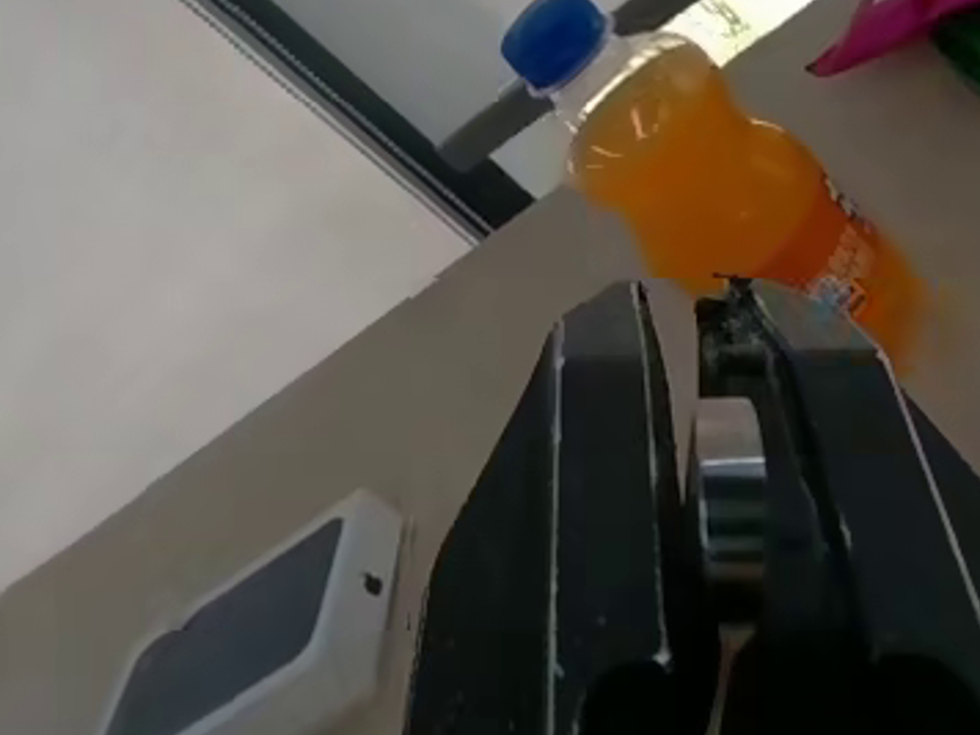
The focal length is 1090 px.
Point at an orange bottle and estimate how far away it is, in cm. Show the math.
Position in the image: (717, 191)
Endpoints: (646, 257), (770, 123)
Apparent span = sqrt((770 - 646)**2 + (257 - 123)**2) = 183 px
Actual span ~ 5.5 cm
Depth = focal length * actual span / apparent span = 1090 * 5.5 / 183 = 32.8 cm
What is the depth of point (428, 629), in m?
0.062
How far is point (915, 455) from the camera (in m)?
0.069
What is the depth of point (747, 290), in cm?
9.1
